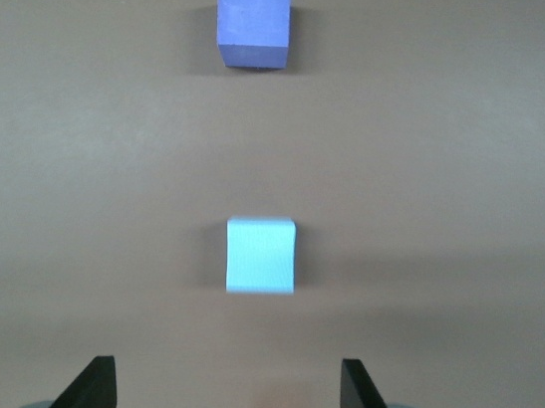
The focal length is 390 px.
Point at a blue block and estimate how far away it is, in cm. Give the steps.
Location: (253, 14)
Edges: (217, 27), (289, 27)
Apparent size = 289 - 217 = 72 px
Actual size: about 6.0 cm
Distance from the camera = focal length * actual size / apparent size = 390 * 6.0 / 72 = 32.5 cm
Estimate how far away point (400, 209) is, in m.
0.39
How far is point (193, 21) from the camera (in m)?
0.38
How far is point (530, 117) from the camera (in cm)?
38.1
